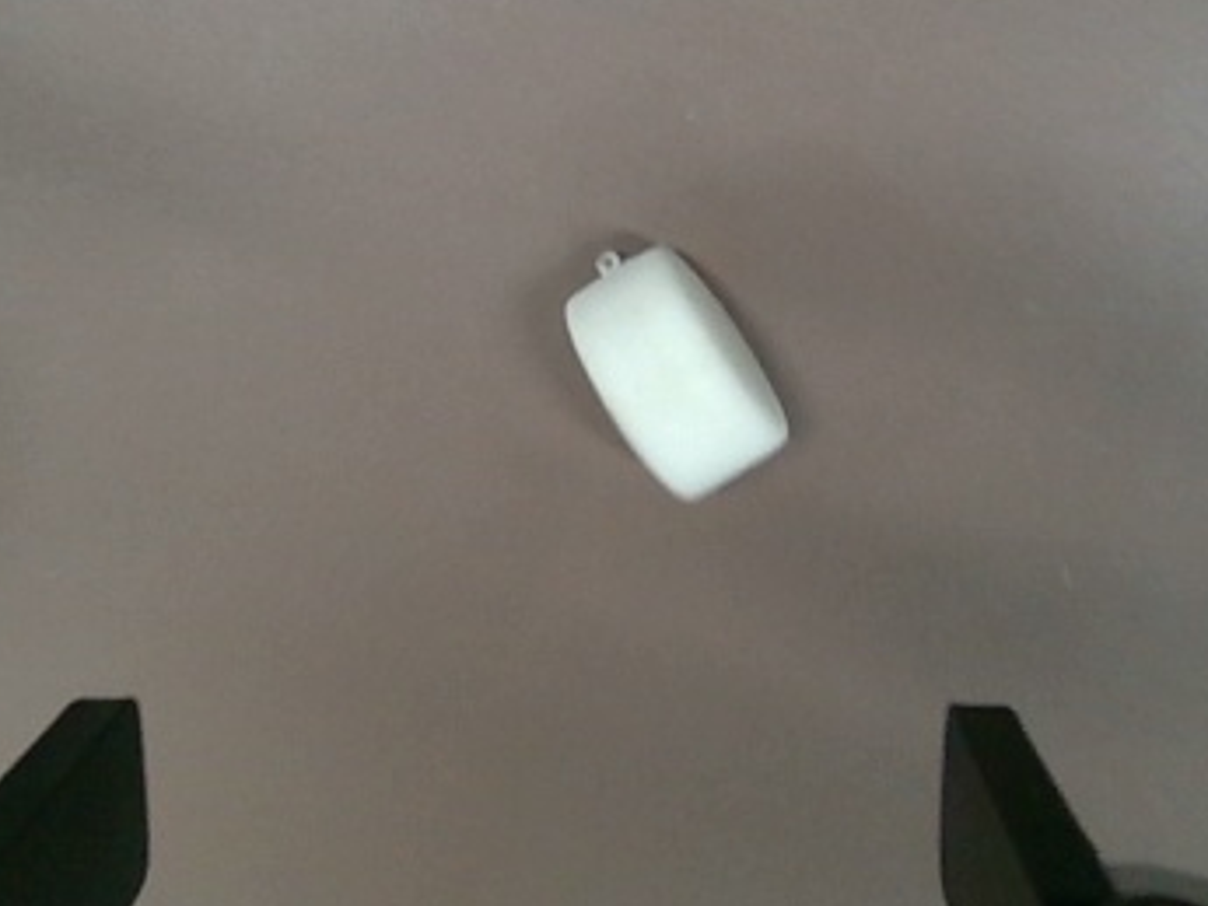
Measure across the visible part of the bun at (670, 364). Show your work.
Real size ≈ 4.0 cm
Edge pixels: (604, 404), (736, 325)
Size in pixels = √((736 − 604)² + (404 − 325)²) = 154 px
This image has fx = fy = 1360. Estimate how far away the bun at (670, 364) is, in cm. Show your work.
Depth = focal length × real size / size in pixels = 1360 × 4.0 / 154 = 35.3 cm
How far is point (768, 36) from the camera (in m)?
0.363
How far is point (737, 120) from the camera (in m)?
0.367
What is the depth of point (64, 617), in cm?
39.8
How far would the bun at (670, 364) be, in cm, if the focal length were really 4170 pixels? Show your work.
Depth = focal length × real size / size in pixels = 4170 × 4.0 / 154 = 108.3 cm
